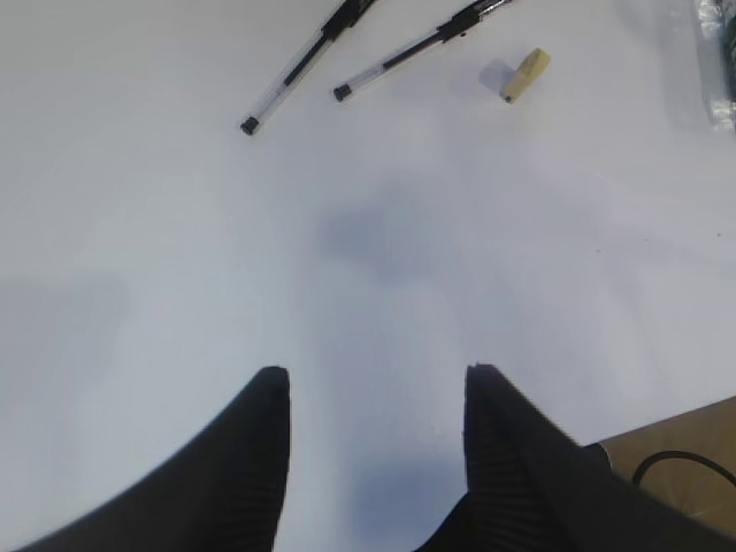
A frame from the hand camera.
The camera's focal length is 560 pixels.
To aim at the pens seen at (305, 63), must I shift up or down in what my camera sees? Return JSON.
Answer: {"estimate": "up"}
Is the pens seen at (305, 63) located at the right of the gripper, in this picture? Return JSON.
Answer: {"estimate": false}
Going 10 cm along the direction the fingers point: short of the pens seen at (305, 63) still? Return JSON.
Answer: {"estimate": true}
